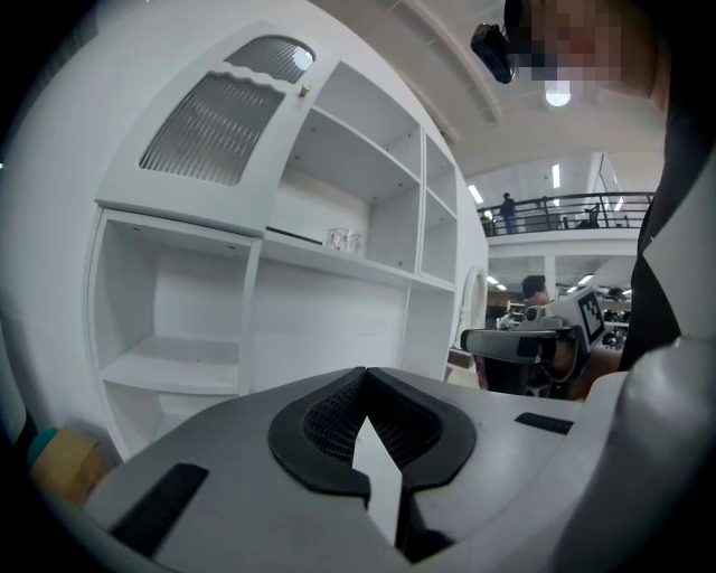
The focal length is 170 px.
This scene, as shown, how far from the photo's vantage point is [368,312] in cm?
69.5

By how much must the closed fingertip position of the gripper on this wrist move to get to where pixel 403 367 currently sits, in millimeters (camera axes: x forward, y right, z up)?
(669, 195, -353)

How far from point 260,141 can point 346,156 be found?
277 millimetres

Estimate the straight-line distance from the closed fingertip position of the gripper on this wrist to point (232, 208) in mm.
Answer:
268

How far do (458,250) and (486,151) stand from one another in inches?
176.16

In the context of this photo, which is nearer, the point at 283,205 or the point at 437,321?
the point at 283,205

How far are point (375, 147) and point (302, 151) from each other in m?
0.208

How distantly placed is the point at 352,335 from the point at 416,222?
470 mm

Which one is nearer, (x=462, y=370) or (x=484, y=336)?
(x=484, y=336)

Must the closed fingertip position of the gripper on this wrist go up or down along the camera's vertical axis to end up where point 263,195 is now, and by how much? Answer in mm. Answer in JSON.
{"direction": "up", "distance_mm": 194}

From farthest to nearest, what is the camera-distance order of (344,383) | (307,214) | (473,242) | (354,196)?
(473,242) → (354,196) → (307,214) → (344,383)

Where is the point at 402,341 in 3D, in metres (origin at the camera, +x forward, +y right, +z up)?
(0.812, 0.199, -0.281)

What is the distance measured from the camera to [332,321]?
598 millimetres

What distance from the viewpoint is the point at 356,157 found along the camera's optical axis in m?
0.415

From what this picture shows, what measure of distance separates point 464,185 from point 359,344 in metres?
1.822

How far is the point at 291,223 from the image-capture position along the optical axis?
0.490 metres

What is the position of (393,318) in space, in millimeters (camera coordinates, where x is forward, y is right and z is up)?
(784, 146, -154)

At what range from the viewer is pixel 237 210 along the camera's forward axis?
7.89 inches

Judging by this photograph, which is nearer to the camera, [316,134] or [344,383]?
[344,383]

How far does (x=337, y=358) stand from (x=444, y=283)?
49.2 centimetres

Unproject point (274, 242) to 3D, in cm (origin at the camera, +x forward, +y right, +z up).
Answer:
(25.5, -14.4, 7.2)

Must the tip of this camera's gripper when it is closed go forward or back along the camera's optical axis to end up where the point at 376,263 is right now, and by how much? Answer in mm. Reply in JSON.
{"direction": "forward", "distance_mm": 273}

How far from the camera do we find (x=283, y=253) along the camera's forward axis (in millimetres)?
346

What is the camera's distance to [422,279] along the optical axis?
19.65 inches

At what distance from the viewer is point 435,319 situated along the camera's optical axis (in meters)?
0.705

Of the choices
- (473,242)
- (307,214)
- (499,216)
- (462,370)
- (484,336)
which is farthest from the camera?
(499,216)

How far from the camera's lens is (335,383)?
0.294 feet
